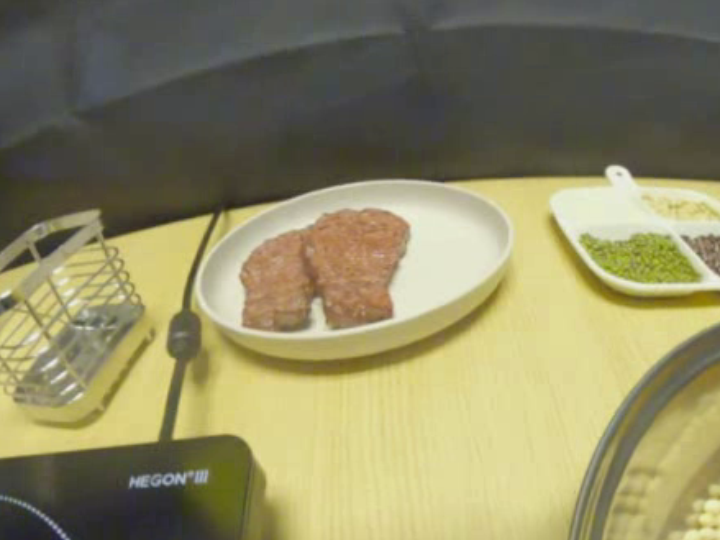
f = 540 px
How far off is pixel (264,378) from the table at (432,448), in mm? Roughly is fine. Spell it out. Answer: One hundred sixteen millimetres
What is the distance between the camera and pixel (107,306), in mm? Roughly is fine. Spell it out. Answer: Three hundred sixty-nine millimetres
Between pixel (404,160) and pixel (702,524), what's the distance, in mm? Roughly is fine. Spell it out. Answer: Four hundred fifty-one millimetres
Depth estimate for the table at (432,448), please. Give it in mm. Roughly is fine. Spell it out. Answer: Two hundred twenty-seven millimetres
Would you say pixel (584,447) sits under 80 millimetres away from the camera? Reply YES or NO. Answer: NO
